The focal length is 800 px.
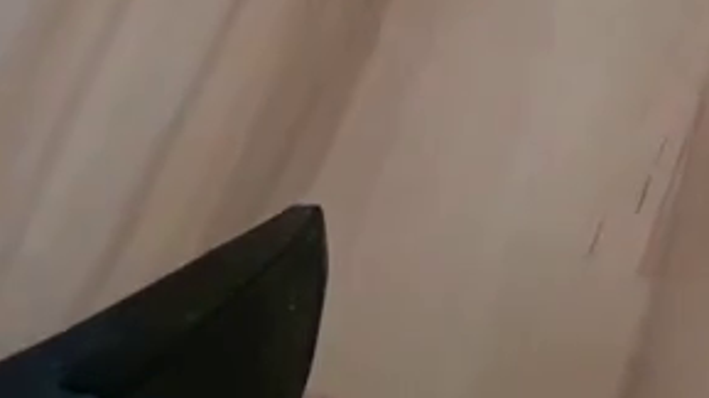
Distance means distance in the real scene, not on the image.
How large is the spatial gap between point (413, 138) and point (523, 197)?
4.1 centimetres

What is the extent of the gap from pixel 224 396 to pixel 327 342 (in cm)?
17.5

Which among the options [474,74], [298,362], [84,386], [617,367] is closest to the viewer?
[84,386]

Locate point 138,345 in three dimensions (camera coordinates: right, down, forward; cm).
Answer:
(-1.8, 1.2, 7.4)

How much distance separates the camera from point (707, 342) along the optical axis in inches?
9.26

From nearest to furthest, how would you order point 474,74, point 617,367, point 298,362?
1. point 298,362
2. point 617,367
3. point 474,74

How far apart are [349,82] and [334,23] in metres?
0.022

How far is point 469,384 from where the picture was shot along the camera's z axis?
0.806 feet

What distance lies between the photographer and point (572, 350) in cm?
24.2

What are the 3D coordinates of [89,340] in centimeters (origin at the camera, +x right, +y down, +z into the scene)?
(-2.2, 1.2, 7.5)

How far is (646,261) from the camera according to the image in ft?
0.796

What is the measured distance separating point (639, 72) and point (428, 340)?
0.111 metres

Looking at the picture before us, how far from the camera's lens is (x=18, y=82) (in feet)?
0.944

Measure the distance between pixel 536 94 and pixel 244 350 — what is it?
0.193 metres

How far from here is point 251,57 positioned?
27.6 cm

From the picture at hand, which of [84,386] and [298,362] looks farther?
[298,362]

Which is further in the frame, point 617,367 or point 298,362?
point 617,367

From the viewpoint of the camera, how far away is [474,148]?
25.8 cm

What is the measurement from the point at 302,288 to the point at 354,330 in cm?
15.7

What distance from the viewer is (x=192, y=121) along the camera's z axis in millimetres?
275

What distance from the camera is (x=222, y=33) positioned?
11.00 inches

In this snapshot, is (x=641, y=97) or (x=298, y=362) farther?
(x=641, y=97)

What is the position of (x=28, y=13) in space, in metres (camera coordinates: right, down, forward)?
(-0.110, -0.065, 0.292)
